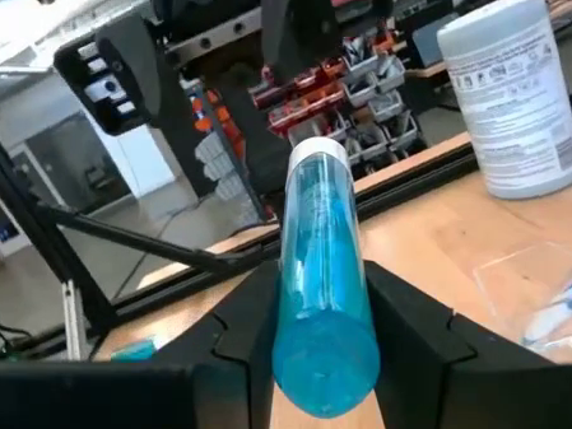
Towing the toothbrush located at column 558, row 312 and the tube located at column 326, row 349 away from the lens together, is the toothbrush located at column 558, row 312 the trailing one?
no

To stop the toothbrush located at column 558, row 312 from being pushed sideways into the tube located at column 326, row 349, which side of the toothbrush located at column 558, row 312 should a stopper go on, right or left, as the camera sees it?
left

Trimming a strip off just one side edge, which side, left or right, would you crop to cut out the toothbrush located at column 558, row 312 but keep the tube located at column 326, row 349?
right

